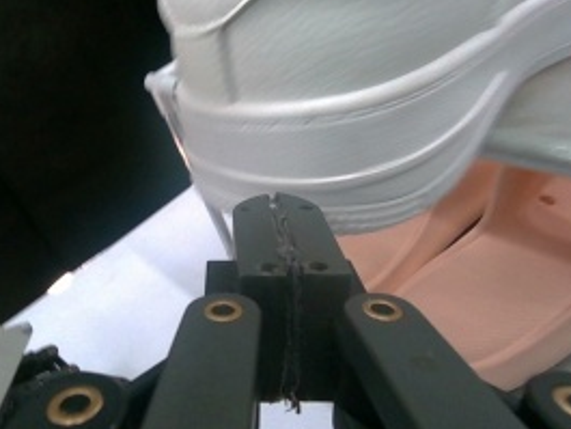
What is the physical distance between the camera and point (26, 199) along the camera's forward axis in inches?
44.05

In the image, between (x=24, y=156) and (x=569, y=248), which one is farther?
(x=24, y=156)

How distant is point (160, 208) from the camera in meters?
1.387

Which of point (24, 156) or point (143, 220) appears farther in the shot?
point (143, 220)

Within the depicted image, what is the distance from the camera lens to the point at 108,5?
3.651 feet

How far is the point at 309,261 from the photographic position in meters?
0.086

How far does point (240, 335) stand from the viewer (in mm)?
67

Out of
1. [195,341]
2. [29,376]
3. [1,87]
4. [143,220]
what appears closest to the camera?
[195,341]

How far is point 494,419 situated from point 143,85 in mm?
1296

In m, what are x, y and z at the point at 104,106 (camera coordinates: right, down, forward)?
(-0.477, -0.284, 1.179)

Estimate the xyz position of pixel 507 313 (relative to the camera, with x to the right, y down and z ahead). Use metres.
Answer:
(0.128, 0.058, 0.290)

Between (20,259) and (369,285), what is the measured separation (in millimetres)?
1114

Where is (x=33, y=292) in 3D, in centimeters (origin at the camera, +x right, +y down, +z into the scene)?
(-68.4, 21.1, 119.9)

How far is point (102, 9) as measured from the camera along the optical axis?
1.106 metres

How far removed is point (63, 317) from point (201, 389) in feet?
1.473

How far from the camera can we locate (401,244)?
0.348 meters

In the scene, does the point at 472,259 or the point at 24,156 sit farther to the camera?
the point at 24,156

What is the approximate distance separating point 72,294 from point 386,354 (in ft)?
1.549

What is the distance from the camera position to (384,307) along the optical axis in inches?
2.99

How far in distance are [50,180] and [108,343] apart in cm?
89.3

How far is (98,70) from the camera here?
114.1cm

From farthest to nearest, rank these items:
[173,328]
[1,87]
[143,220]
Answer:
[143,220] → [1,87] → [173,328]

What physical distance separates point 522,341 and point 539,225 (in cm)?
10.4
